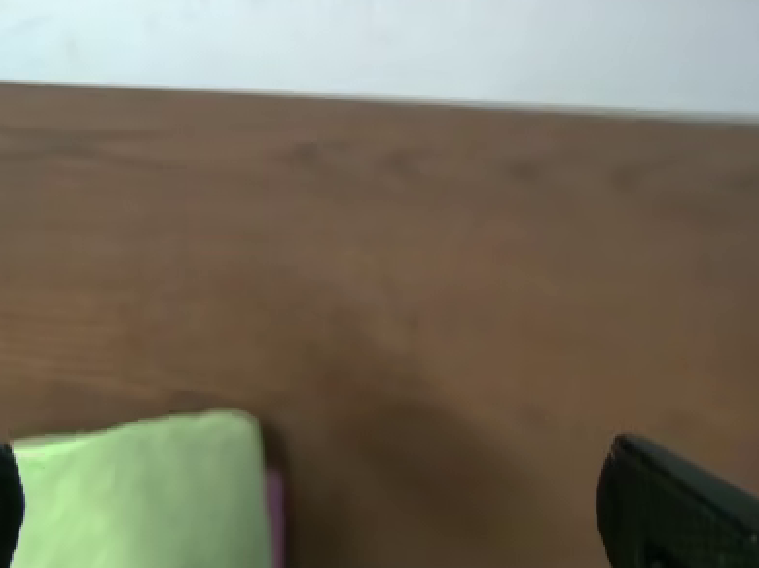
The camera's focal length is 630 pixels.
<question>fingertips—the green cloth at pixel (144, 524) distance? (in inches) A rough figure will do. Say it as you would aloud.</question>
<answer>Eight inches</answer>
